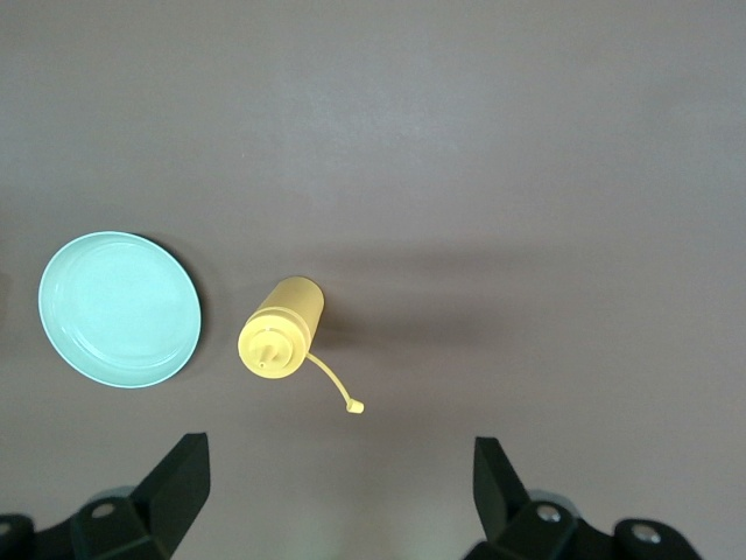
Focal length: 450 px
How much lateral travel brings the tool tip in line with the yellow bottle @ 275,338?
left: 7.6 centimeters
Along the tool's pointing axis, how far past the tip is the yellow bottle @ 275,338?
23.6 centimeters
